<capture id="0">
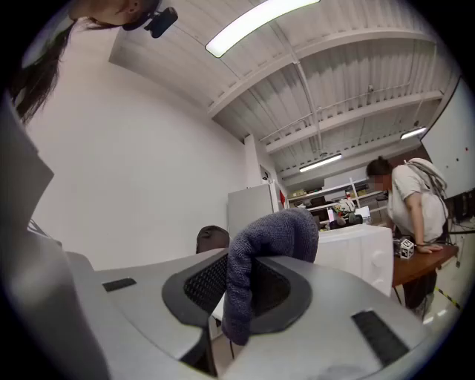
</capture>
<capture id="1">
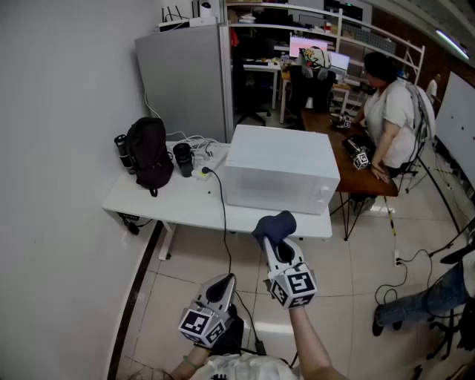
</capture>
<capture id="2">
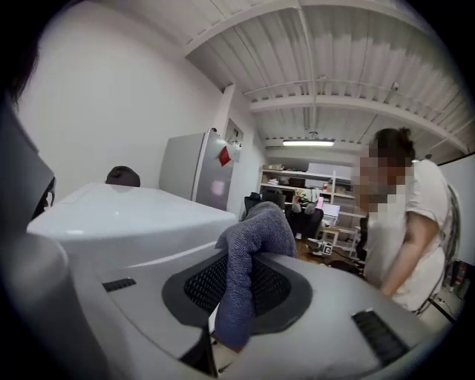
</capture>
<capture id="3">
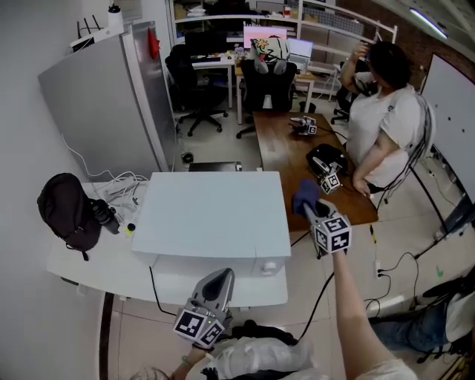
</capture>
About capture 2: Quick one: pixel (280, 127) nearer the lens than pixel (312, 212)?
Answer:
No.
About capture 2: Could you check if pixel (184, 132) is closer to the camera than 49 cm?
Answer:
No.
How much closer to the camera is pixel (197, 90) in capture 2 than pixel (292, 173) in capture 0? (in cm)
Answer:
241.5 cm.
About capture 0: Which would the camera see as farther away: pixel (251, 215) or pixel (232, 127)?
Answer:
Pixel (232, 127).
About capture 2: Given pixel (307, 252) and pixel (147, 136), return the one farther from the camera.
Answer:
Pixel (147, 136).
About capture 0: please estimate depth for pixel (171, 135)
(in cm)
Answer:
98.7 cm.
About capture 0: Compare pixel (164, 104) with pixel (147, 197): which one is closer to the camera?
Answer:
Pixel (147, 197).
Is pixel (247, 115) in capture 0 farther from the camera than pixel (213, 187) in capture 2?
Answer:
Yes.
